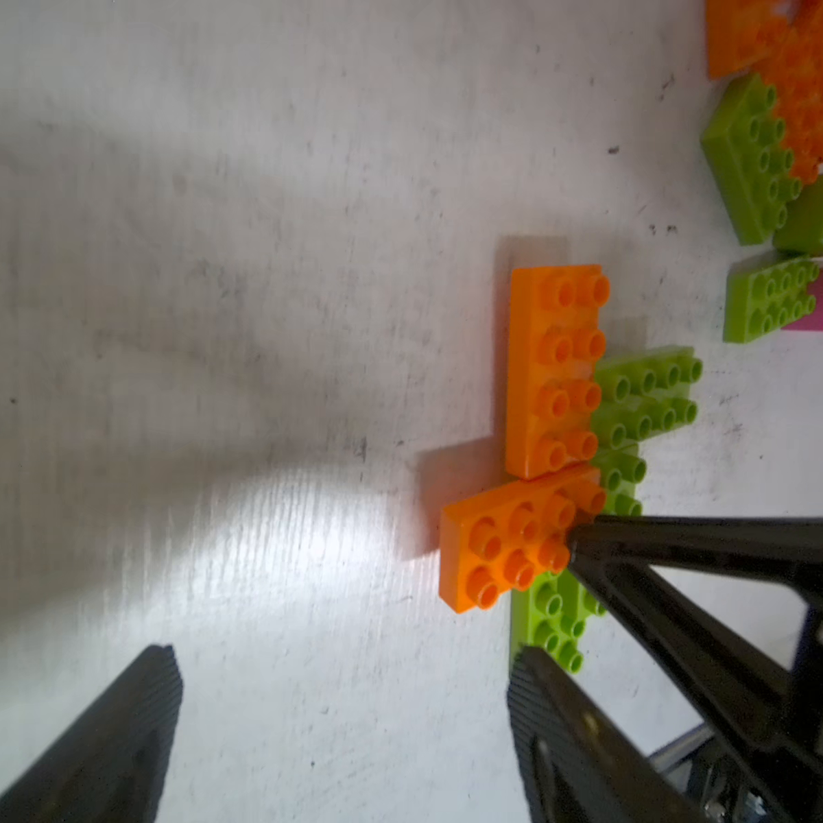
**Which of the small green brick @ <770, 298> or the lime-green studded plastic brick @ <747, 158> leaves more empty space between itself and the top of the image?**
the small green brick

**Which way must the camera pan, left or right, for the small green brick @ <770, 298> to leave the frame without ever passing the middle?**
left

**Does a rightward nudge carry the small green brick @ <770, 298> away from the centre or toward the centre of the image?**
away from the centre

